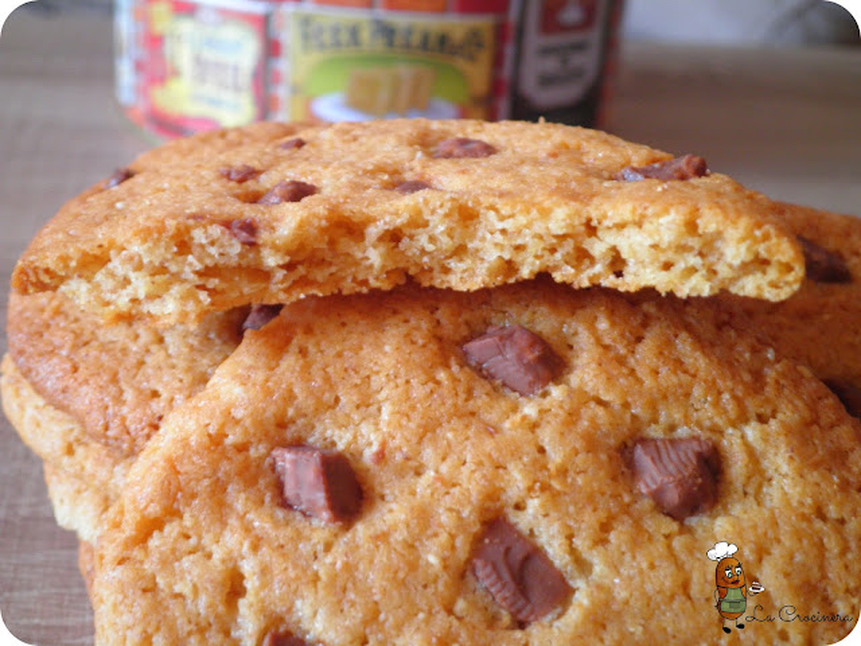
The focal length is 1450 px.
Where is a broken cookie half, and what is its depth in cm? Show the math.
Location: (401, 217)
Endpoints: (35, 238), (772, 211)
Apparent size = sqrt((772 - 35)^2 + (238 - 211)^2) = 737 px
True size: about 7.9 cm
Depth = focal length * true size / apparent size = 1450 * 7.9 / 737 = 15.5 cm
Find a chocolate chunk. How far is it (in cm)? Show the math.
Location: (518, 572)
Endpoints: (482, 534), (552, 610)
Apparent size = sqrt((552 - 482)^2 + (610 - 534)^2) = 103 px
True size: about 1.0 cm
Depth = focal length * true size / apparent size = 1450 * 1.0 / 103 = 14.1 cm
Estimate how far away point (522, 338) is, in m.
0.15
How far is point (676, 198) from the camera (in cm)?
15.1
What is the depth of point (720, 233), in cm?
14.8
